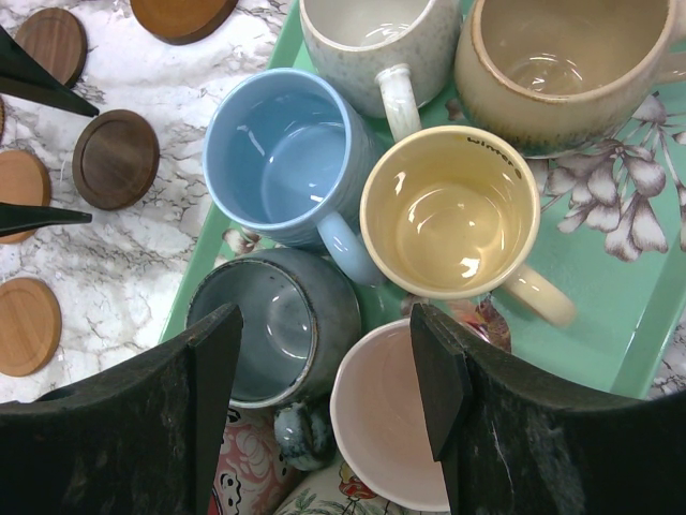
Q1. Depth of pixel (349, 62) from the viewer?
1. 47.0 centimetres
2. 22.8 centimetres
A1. 2. 22.8 centimetres

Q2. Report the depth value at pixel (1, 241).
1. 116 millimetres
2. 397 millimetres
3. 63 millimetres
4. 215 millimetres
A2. 2. 397 millimetres

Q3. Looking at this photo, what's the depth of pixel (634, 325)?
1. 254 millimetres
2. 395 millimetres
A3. 1. 254 millimetres

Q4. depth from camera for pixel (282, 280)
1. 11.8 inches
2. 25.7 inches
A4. 1. 11.8 inches

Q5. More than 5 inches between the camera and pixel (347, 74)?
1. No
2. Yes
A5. 2. Yes

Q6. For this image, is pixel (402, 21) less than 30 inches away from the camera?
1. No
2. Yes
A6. 2. Yes

